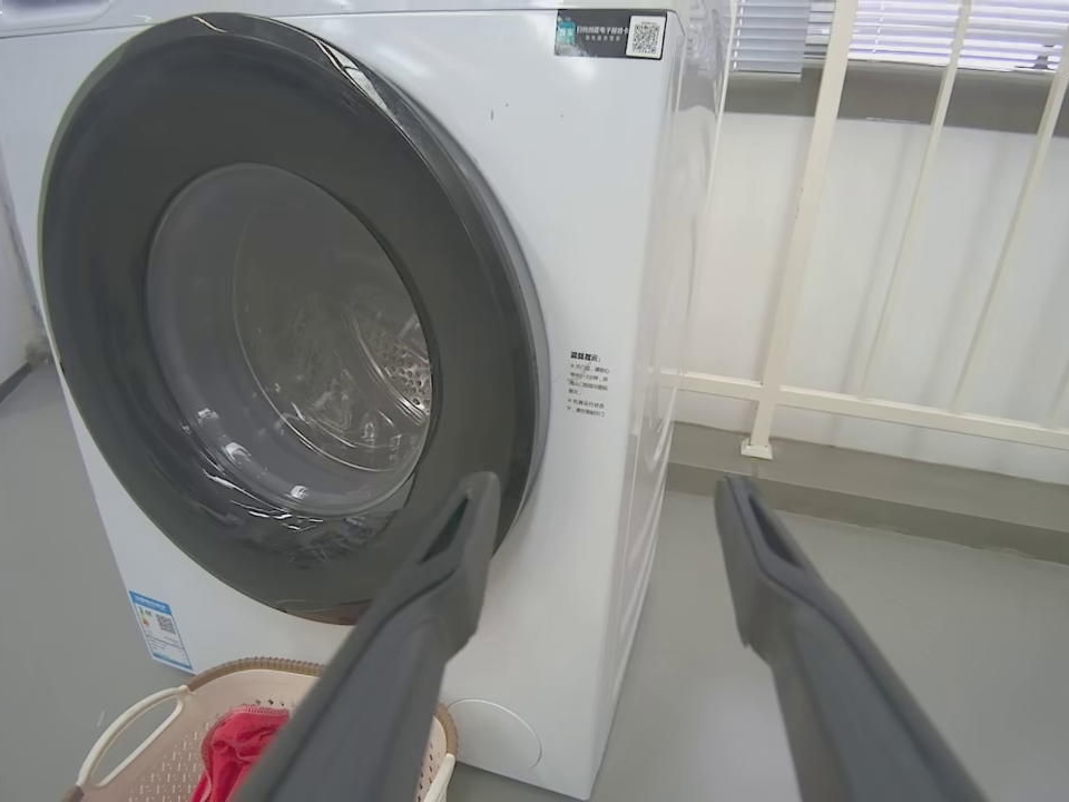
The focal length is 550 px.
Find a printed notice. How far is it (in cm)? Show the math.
Location: (587, 385)
Endpoints: (584, 415), (591, 353)
Apparent size = √((591 − 584)² + (415 − 353)²) = 62 px
Real size ≈ 4.7 cm
Distance from the camera = focal length × real size ÷ apparent size = 550 × 4.7 ÷ 62 = 41.7 cm
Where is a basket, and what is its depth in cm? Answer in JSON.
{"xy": [261, 681], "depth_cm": 54.9}
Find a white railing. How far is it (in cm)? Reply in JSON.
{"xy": [771, 393], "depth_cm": 121.5}
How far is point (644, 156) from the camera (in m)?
0.34
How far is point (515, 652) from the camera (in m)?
0.50
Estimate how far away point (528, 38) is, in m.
0.34
